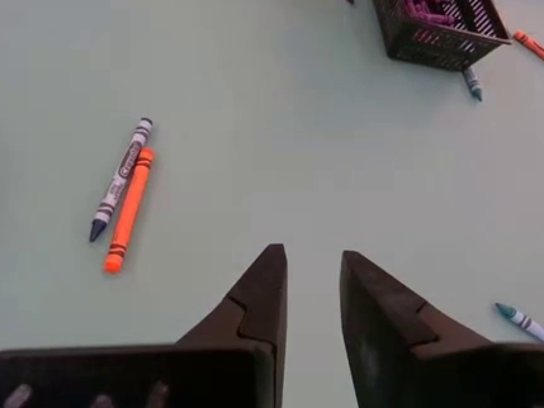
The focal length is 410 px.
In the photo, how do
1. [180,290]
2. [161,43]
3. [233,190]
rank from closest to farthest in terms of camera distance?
[180,290] → [233,190] → [161,43]

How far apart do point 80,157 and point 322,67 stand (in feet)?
0.698

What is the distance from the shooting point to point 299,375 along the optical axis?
227mm

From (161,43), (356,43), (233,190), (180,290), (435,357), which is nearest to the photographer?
(435,357)

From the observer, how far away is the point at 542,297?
0.299 meters

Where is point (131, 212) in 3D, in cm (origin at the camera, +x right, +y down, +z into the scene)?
(-8.2, 0.5, 23.9)

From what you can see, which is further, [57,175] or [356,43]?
[356,43]

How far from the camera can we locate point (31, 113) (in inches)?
10.24

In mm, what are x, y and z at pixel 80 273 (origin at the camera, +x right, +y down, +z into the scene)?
(-103, 37, 222)

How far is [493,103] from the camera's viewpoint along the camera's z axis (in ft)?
1.317

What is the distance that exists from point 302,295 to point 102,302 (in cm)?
11.3

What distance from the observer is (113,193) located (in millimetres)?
242

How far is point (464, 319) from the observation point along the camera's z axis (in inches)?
10.73

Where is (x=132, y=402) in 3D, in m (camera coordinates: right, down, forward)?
(-0.013, 0.018, 0.038)

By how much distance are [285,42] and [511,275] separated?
26.3 cm

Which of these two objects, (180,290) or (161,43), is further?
(161,43)

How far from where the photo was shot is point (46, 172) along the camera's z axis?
0.801 feet

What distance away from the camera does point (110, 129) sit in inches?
10.63

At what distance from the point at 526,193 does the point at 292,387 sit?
269 mm

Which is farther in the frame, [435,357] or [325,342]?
[325,342]

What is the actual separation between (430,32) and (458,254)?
0.640ft

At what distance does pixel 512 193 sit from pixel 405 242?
0.426ft

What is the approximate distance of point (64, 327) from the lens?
20.8 centimetres
